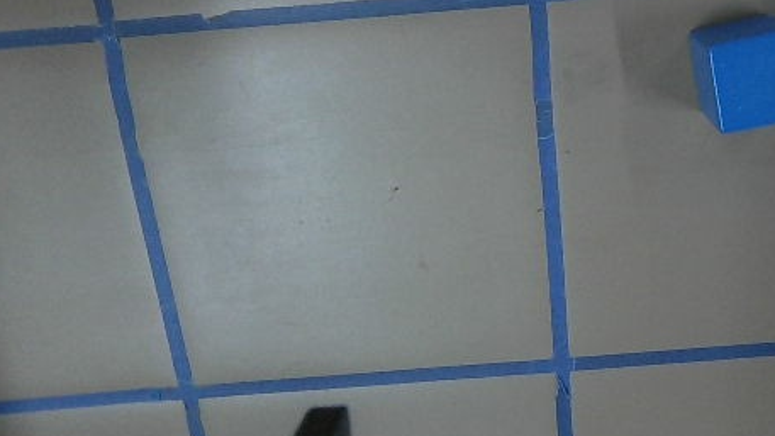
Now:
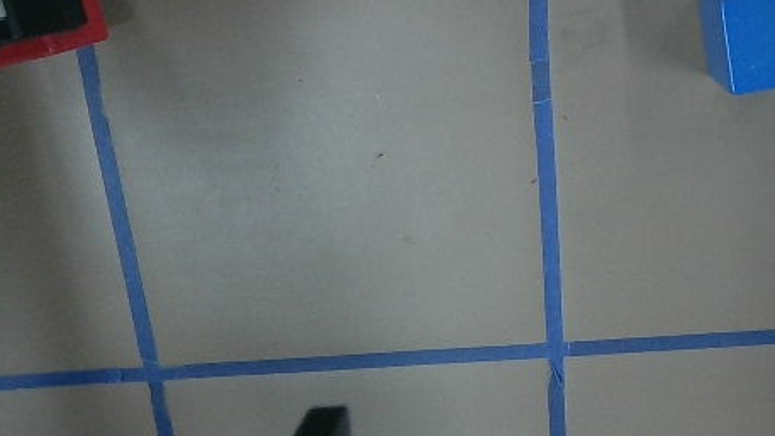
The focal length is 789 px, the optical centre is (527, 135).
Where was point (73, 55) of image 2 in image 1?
[110, 102]
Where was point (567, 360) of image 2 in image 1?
[573, 374]
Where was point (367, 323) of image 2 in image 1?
[386, 343]
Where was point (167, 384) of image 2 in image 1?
[201, 402]
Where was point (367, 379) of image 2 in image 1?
[387, 394]
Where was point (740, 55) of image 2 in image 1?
[727, 97]
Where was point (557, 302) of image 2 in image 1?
[562, 321]
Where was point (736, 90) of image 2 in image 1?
[725, 129]
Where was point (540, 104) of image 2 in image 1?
[543, 139]
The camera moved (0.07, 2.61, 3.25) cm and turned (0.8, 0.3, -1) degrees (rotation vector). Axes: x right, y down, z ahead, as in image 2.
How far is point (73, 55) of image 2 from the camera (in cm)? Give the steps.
Match in image 1: (110, 102)
Lens distortion: small
Without the rotation = (110, 102) rotated by (-0.8, -0.3, 1) degrees = (105, 106)
Disparity in y = 106 - 55 = 51 px
Pixels from centre = 106 - 135 = -29 px
Depth = (focal length * move down - pixels from centre * move ahead) / disparity = (789 * 2.61 - (-29) * 3.25) / 51 = (2059.29 - (-94.25)) / 51 = 2153.54 / 51 = 42.2 cm
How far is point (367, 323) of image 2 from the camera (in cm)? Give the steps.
Match in image 1: (386, 343)
Lens distortion: small
Without the rotation = (386, 343) rotated by (-0.8, -0.3, 1) degrees = (377, 352)
Disparity in y = 352 - 323 = 29 px
Pixels from centre = 352 - 135 = 217 px
Depth = (focal length * move down - pixels from centre * move ahead) / disparity = (789 * 2.61 - 217 * 3.25) / 29 = (2059.29 - 705.25) / 29 = 1354.04 / 29 = 46.7 cm
